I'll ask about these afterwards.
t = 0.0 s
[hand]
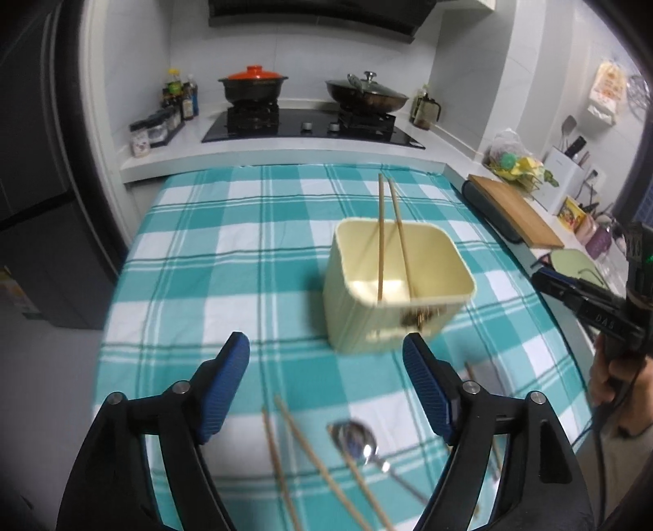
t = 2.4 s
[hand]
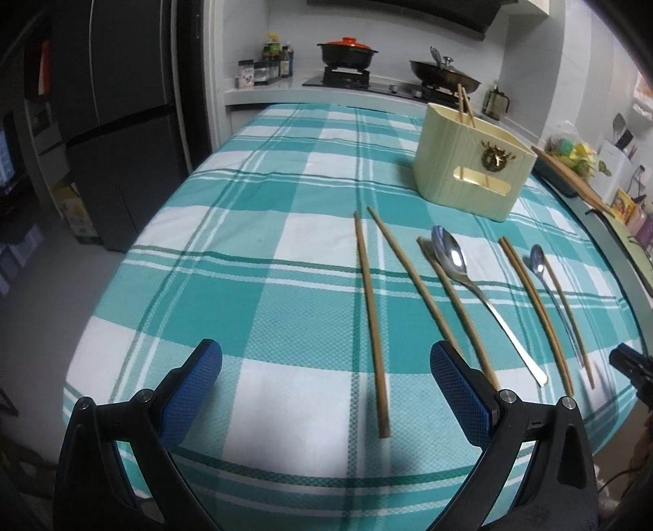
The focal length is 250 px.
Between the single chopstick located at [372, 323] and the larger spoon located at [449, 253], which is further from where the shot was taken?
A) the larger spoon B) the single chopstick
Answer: A)
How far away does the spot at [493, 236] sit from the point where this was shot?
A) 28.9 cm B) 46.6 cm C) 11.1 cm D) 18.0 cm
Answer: A)
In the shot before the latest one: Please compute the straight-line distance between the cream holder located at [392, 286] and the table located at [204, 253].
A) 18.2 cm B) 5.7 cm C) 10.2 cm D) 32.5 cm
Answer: D)
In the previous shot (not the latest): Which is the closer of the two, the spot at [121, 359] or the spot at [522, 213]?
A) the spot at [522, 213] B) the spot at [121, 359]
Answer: B)
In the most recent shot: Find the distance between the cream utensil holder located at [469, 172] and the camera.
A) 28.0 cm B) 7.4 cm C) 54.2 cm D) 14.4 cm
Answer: A)
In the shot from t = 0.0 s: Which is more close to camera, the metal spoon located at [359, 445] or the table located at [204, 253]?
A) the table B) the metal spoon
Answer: B)
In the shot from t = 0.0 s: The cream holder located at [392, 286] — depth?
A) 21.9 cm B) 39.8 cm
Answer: B)
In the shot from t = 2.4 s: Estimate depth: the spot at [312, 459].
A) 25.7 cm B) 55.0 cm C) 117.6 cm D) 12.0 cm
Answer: D)
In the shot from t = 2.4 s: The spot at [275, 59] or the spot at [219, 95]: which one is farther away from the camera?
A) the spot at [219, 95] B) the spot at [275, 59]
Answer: B)
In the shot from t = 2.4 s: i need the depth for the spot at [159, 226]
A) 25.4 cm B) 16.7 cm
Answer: A)
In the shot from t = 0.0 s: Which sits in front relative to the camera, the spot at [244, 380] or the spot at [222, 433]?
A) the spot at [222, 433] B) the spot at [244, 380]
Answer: A)
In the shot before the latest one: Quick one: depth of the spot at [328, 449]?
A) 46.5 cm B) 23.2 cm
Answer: B)
